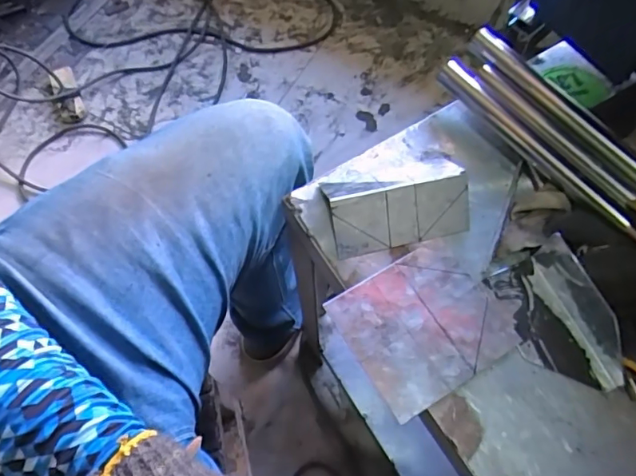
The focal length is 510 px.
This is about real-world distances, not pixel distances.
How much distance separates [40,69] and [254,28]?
45.7 centimetres

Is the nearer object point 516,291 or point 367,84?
point 516,291

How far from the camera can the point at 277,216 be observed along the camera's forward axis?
0.466 m

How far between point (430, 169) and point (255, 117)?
0.528ft

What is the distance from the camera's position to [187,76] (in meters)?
1.087

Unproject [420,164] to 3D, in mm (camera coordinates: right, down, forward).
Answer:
(81, -58, 398)

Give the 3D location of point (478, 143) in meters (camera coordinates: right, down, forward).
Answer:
(0.128, -0.075, 0.400)

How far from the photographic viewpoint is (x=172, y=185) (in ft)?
1.299

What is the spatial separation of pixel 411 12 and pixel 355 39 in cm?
15.6

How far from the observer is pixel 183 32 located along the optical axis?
44.34 inches

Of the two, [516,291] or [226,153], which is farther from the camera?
[226,153]

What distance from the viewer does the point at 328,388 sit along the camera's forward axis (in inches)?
33.09

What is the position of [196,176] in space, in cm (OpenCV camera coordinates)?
(-9.8, -5.0, 40.7)

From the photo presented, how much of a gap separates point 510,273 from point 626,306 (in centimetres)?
7.2

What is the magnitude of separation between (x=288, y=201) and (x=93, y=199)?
0.487 ft

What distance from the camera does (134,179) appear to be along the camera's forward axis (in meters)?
0.394

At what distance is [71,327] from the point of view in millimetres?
344

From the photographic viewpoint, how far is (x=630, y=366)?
0.311 meters

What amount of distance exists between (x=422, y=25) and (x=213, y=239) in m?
0.946

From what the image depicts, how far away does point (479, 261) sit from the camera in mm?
362

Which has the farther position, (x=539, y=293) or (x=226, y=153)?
(x=226, y=153)

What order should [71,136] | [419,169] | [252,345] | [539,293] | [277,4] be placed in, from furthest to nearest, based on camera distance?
[277,4]
[71,136]
[252,345]
[419,169]
[539,293]

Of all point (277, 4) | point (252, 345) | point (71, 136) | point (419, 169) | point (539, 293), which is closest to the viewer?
point (539, 293)
